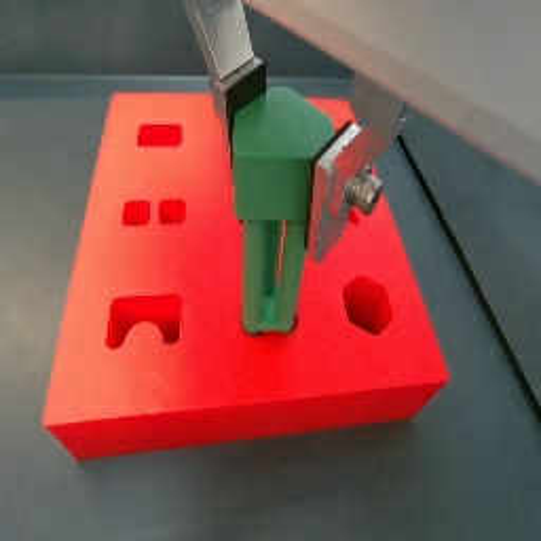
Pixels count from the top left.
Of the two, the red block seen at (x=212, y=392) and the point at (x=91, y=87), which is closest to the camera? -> I'd say the red block seen at (x=212, y=392).
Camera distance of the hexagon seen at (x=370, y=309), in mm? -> The camera is 240 millimeters from the hexagon seen at (x=370, y=309).
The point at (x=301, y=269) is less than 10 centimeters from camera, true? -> nope
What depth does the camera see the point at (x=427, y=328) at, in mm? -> Looks like 213 millimeters.
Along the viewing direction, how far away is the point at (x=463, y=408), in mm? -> Roughly 244 millimeters.
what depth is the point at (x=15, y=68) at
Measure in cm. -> Somewhere near 38.1 centimeters.
